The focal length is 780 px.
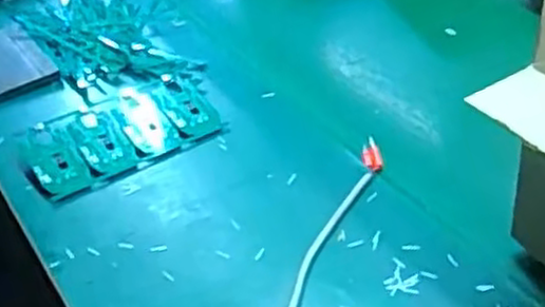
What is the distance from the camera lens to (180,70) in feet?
3.022

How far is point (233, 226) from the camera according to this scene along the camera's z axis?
0.708 m

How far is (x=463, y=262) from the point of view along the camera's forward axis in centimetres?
64.0

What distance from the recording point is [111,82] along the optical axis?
91.6 cm

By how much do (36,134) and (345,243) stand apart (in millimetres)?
348

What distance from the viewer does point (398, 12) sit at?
1.097 m

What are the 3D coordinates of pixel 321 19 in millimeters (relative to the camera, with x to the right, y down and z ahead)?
(73, -200, 1162)

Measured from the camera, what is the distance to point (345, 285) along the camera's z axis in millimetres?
638

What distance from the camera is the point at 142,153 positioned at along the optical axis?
802 millimetres

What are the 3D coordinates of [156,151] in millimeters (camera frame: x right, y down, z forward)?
(-115, -2, 805)

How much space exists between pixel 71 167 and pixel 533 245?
443 mm

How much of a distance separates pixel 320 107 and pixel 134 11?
34.1 cm

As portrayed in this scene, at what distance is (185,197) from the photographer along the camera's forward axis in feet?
2.440

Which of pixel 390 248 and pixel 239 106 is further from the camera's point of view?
pixel 239 106

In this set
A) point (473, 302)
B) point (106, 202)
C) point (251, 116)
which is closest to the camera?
point (473, 302)

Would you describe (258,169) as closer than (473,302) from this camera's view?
No

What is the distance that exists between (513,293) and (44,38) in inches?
25.90

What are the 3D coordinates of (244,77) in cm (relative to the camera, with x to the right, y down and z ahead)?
(-3.2, -8.9, 91.8)

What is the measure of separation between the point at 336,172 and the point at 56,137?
0.289 metres

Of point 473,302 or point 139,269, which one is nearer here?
point 473,302

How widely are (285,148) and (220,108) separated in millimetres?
101

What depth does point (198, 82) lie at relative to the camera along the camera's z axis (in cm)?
88.8

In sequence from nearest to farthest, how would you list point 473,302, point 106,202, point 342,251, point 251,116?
point 473,302 → point 342,251 → point 106,202 → point 251,116
